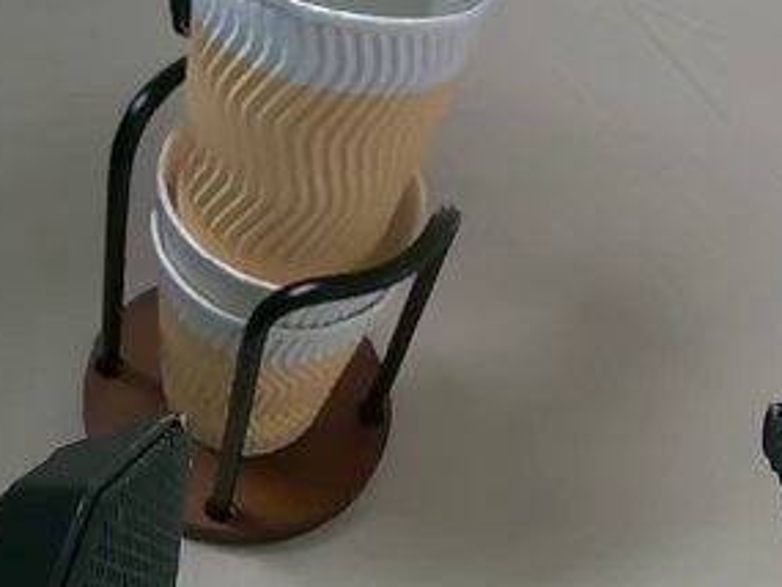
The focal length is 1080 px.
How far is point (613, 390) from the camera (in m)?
0.41
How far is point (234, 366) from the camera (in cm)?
28.9
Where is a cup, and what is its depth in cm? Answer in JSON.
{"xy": [325, 67], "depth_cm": 22.2}
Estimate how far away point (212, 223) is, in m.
0.26
